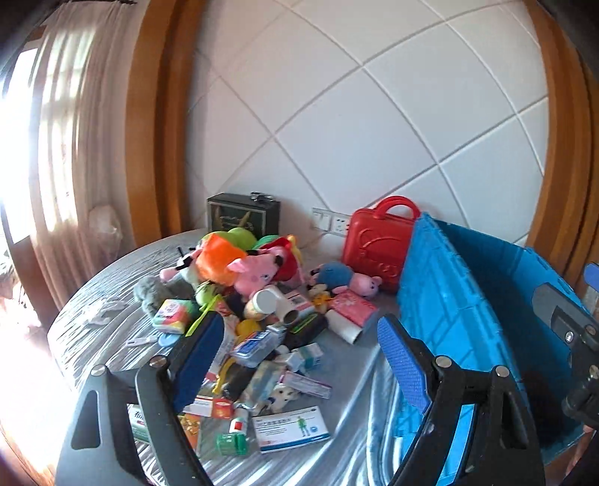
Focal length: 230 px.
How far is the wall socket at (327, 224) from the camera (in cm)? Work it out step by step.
Real span ≈ 8.4 cm
Edge pixels: (326, 233), (331, 211)
Apparent span = sqrt((331 - 326)^2 + (233 - 211)^2) = 23 px
Distance from the camera = focal length * real span / apparent span = 230 * 8.4 / 23 = 84.0 cm
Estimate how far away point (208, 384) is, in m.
0.374
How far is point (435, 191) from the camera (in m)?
0.658
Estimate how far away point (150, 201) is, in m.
0.934
